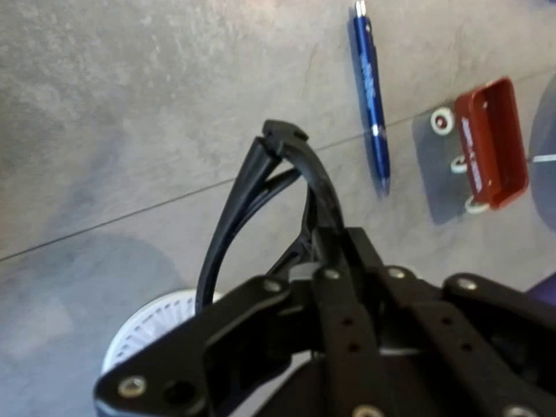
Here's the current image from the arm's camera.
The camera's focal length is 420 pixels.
Estimate how far from the lens the spot at (26, 243) is.
[A] 32 cm [B] 22 cm [C] 11 cm [D] 16 cm
Answer: [B]
Who's closer to the camera, the spot at (148, 399) or the spot at (538, 321)?
[A] the spot at (148, 399) [B] the spot at (538, 321)
Answer: [A]
Is the separation between the spot at (439, 66) and the camera under 20 cm?
[A] Yes [B] No
Answer: [B]
distance camera the spot at (450, 339)
[A] 9 cm [B] 19 cm [C] 40 cm [D] 4 cm
Answer: [A]
Tell which is farther away: the spot at (532, 364) or the spot at (202, 121).
[A] the spot at (202, 121) [B] the spot at (532, 364)
Answer: [A]
What is the true 3D distance from the spot at (439, 66) to the spot at (202, 121)?
[A] 21 cm [B] 13 cm
Answer: [A]
